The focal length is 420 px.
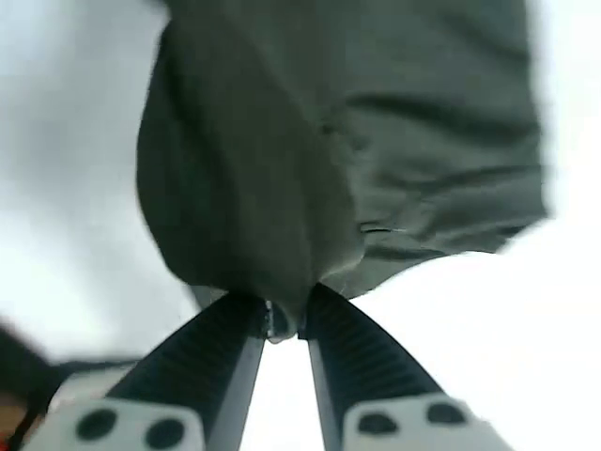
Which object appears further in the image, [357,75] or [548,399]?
[548,399]

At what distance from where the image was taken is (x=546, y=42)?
186 mm

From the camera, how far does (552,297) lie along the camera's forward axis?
0.24 metres

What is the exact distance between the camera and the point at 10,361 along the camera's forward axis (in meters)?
0.26

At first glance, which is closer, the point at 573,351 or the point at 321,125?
the point at 321,125

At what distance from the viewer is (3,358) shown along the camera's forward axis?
0.26 m

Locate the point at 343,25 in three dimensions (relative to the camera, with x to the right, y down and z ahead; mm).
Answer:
(13, -81, 172)

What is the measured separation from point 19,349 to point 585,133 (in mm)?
333

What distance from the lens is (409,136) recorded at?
0.634 feet

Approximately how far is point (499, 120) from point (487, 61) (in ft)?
0.09

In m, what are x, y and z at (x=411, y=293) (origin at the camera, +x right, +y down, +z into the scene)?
(0.058, 0.039, 0.242)

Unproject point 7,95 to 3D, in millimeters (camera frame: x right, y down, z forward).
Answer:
(-141, -61, 197)

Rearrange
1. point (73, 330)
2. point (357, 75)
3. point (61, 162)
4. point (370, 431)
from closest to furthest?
point (370, 431)
point (357, 75)
point (61, 162)
point (73, 330)

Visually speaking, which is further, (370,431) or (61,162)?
(61,162)

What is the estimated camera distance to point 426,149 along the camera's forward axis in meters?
0.20

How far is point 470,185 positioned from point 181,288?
0.536ft

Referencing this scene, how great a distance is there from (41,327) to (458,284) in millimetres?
243

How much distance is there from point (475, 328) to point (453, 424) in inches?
7.71

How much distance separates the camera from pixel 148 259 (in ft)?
0.76

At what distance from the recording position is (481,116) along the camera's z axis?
19.3 cm

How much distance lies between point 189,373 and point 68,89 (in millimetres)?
166

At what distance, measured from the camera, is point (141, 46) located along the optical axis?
0.19 m

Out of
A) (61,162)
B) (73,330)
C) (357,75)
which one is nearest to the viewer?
(357,75)
